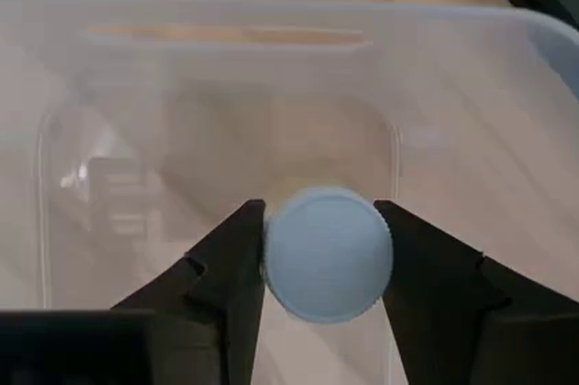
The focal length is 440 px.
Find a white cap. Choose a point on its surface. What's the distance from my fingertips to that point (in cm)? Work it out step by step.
Where the fingertips would meet: at (324, 217), depth ≈ 10.9 cm
White cap: at (327, 236), depth ≈ 8.4 cm
Forward = object depth - fingertip depth = 8.4 - 10.9 = -2.5 cm
Right of the fingertips ≈ -0.2 cm
Down from the fingertips ≈ 0.0 cm
Distance = √(forward² + right² + down²) = √((-2.5)² + (-0.2)² + 0.0²) = 2.5 cm
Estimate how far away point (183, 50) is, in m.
0.146
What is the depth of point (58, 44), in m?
0.142
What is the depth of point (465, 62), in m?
0.157
